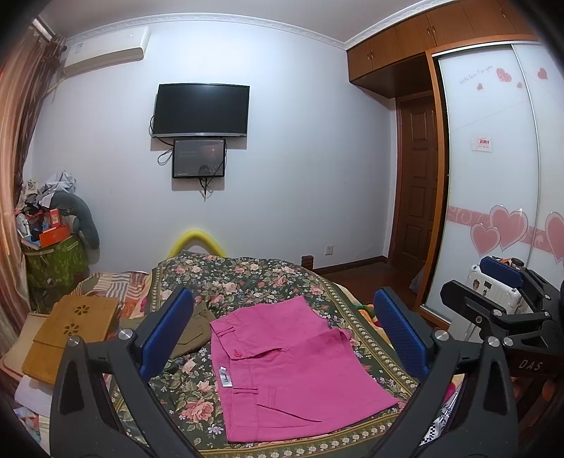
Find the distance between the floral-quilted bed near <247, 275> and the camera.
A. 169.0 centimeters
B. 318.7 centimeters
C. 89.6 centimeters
C.
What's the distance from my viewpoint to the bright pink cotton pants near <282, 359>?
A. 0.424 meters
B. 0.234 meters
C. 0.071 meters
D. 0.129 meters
A.
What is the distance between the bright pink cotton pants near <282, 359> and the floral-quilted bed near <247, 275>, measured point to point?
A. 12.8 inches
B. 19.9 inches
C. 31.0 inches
B.
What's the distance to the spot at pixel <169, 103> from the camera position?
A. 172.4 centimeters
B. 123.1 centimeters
B.
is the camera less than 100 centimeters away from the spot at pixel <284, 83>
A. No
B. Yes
A.
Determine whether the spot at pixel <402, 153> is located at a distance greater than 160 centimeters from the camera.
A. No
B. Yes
B.
